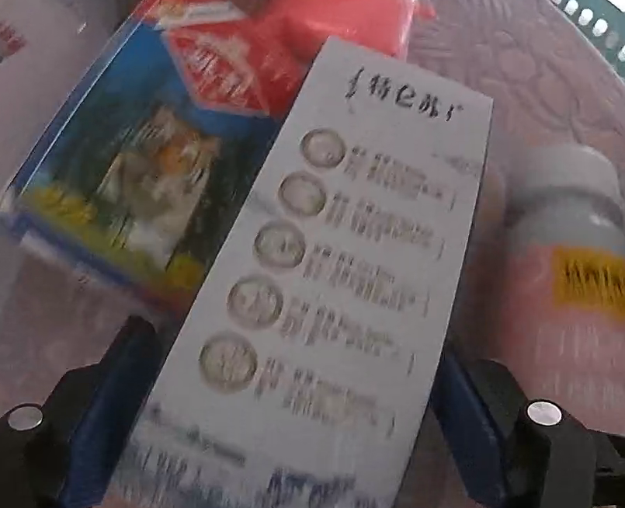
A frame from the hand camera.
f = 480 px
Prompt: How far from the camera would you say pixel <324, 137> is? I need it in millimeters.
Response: Pixel <324, 137> sits about 110 mm away.

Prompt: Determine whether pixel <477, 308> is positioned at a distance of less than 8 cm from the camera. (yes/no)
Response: no

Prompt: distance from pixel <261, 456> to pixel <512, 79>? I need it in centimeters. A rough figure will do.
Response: I'd say 17 cm.

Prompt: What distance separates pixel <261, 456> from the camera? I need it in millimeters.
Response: Looks like 82 mm.

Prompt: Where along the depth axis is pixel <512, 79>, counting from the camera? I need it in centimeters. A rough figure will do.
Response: About 18 cm from the camera.

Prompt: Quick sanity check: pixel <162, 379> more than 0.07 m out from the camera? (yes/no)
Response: yes

